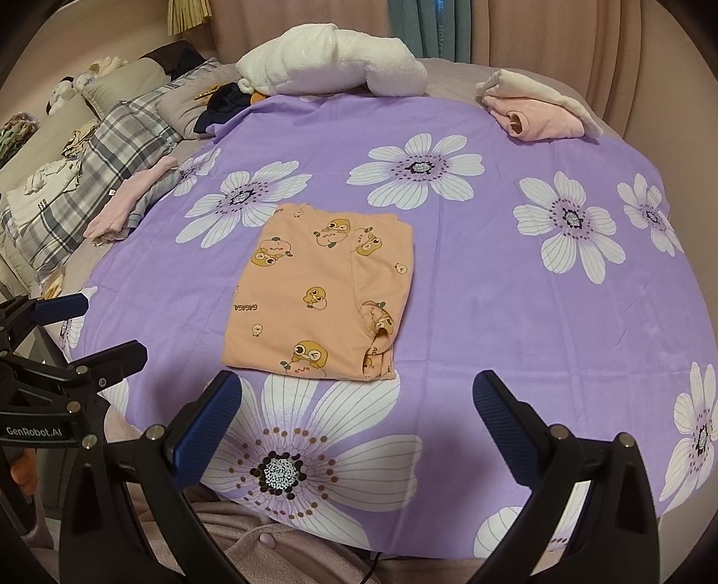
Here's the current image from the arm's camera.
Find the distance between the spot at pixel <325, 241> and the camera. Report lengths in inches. 13.2 in or so.
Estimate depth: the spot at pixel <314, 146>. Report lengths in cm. Somewhere near 55.3 cm.
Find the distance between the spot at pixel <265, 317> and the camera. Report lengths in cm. It's roughly 27.0 cm from the lens.
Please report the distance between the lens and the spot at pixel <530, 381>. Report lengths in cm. Looks like 23.2 cm.
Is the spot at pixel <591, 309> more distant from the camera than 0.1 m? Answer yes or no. Yes.
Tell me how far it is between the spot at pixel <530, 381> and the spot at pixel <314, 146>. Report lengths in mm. approx 590 mm
